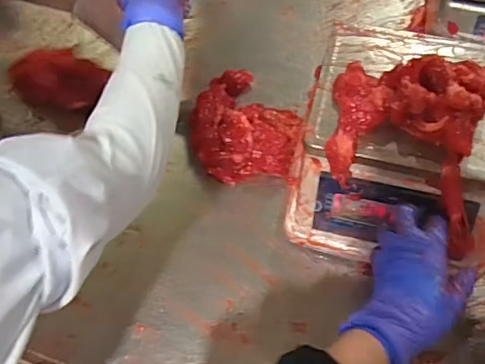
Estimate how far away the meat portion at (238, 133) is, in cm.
66.8
